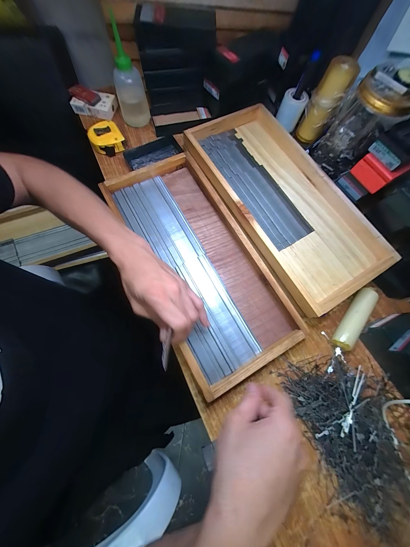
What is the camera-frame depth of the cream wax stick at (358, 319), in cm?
34.4
